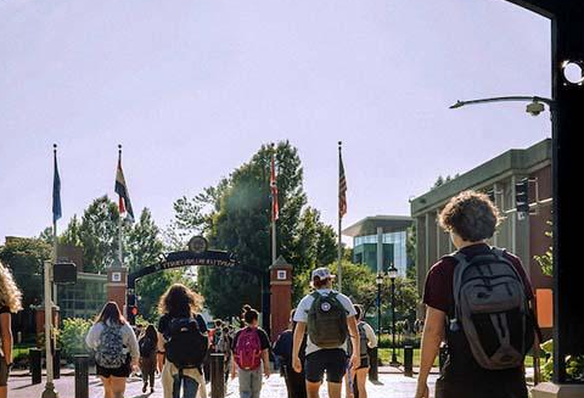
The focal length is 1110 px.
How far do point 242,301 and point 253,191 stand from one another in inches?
266

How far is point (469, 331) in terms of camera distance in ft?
18.1

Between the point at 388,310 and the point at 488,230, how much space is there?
216ft

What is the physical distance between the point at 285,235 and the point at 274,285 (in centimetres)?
1910

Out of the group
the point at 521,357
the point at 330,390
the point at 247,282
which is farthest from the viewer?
the point at 247,282

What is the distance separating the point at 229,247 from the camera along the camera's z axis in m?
64.4

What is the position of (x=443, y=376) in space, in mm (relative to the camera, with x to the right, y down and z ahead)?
(781, 915, 5737)

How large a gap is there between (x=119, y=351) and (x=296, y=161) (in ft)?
182

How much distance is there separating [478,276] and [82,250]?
76.1 meters

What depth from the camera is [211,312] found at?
64982 millimetres

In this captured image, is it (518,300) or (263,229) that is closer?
(518,300)

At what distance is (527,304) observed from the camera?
18.4 feet

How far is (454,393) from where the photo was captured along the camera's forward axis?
224 inches

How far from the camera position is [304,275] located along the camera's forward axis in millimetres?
64490

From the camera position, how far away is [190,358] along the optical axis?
34.0ft

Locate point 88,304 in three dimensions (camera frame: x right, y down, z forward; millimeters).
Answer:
(-12352, 6414, 67585)

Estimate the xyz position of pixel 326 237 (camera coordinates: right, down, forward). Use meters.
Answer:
(2.15, 2.41, 69.02)

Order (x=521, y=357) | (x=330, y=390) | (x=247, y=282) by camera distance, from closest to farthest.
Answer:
(x=521, y=357) < (x=330, y=390) < (x=247, y=282)

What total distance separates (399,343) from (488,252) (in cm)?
5256

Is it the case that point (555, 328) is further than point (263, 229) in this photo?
No

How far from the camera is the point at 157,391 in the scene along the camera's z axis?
23251mm

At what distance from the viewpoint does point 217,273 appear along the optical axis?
209 ft

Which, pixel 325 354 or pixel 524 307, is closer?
pixel 524 307
